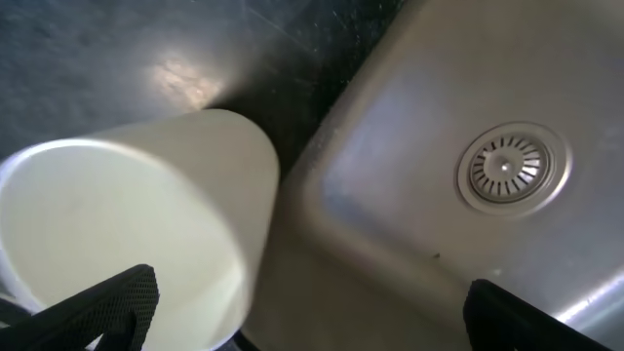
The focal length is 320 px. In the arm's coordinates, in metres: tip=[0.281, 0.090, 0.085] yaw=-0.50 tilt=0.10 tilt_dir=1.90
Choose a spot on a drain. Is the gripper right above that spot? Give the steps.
Drain: pixel (517, 161)
Spot straight below the gripper: (325, 178)
Gap right in the image ~ 0.095 m
Gap up in the image ~ 0.016 m
Image right, in the arm's axes = (cos(yaw), sin(yaw)) = (cos(-0.50), sin(-0.50)) = (0.878, -0.479)
Image up, in the arm's axes = (-sin(yaw), cos(yaw)) = (0.479, 0.878)
Move = gap right * image right + gap up * image up = 0.095 * (0.878, -0.479) + 0.016 * (0.479, 0.878) = (0.091, -0.031) m
New position = tip + move = (0.281, 0.090) + (0.091, -0.031) = (0.372, 0.059) m
Distance to move = sqrt(0.091**2 + (-0.031)**2) = 0.096 m
Lined up (within 0.02 m)? 0.096 >= 0.02, so no
